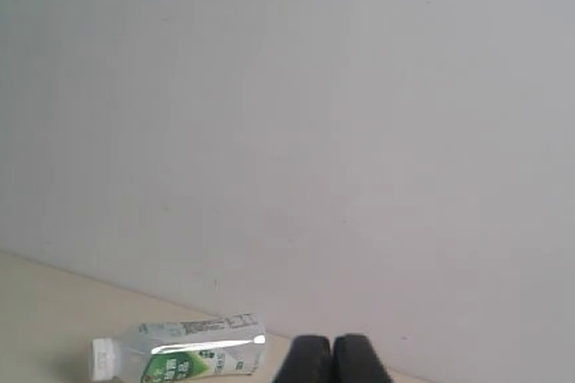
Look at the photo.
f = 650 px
Question: Give me the longest visible dimension of the small bottle seen at column 154, row 353. Answer in a sentence.
Answer: It measures roughly 17.5 cm.

Question: I'm curious how wide the small bottle seen at column 154, row 353 is. Tell me briefly.
Answer: Just about 5.6 cm.

